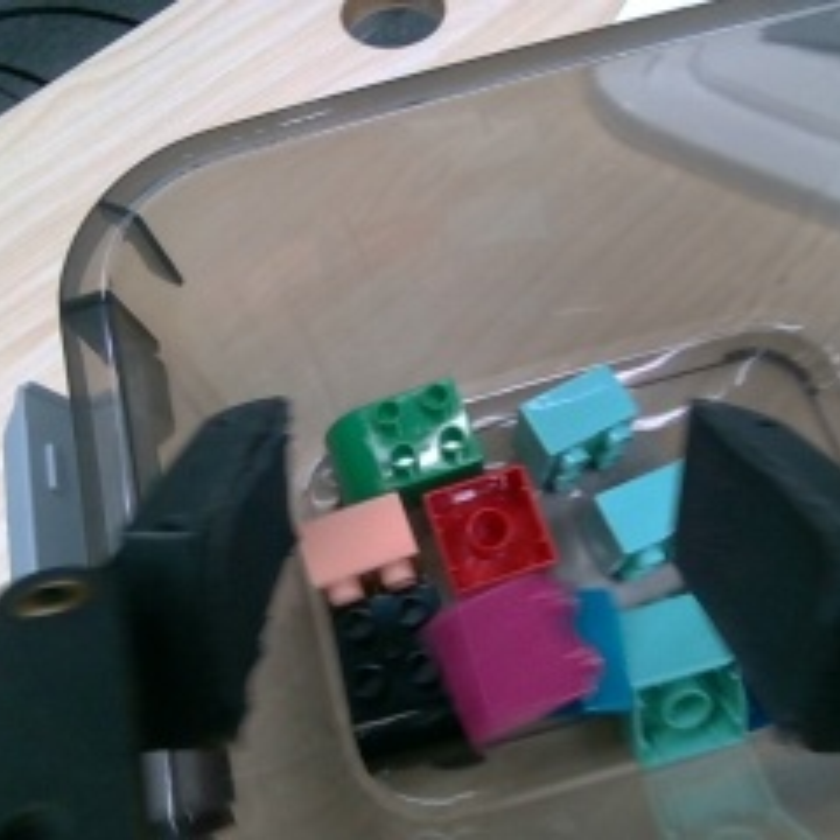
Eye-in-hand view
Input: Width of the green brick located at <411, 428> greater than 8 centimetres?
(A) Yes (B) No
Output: B
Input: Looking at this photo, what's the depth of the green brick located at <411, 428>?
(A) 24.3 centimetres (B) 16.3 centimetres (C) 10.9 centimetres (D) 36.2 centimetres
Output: A
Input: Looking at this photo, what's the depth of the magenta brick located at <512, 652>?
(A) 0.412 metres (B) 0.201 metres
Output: B
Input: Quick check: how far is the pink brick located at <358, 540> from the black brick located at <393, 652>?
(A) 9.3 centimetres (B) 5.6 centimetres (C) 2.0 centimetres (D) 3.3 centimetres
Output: D
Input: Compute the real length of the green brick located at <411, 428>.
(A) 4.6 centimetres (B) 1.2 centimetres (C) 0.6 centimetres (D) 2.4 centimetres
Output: A
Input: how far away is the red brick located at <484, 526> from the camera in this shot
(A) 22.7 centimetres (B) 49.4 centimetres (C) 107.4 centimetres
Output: A
